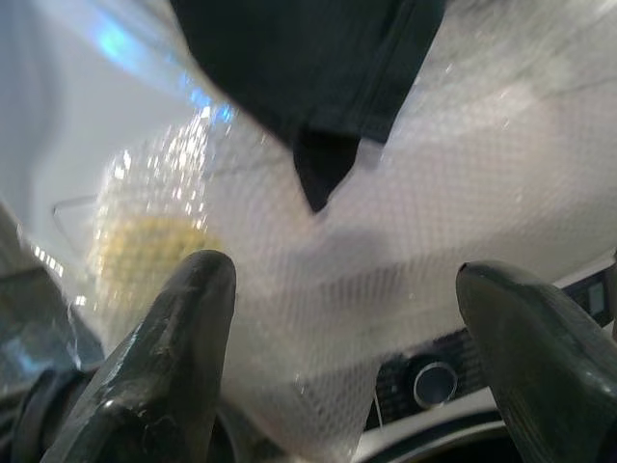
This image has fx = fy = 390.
<question>Which is nearer to the camera, would you say: point (417, 394) or point (369, 85)?
Options: point (417, 394) | point (369, 85)</question>
<answer>point (369, 85)</answer>
<question>Looking at this photo, would you say point (292, 270) is nearer to the camera than point (283, 71)?
Options: No | Yes</question>
<answer>No</answer>
<question>Does the camera see point (385, 84) from a shorter distance than point (530, 92)?
Options: No | Yes</question>
<answer>Yes</answer>
<question>How far off is point (530, 92) from point (382, 132)?
Options: 231 millimeters | 859 millimeters | 445 millimeters | 119 millimeters</question>
<answer>119 millimeters</answer>
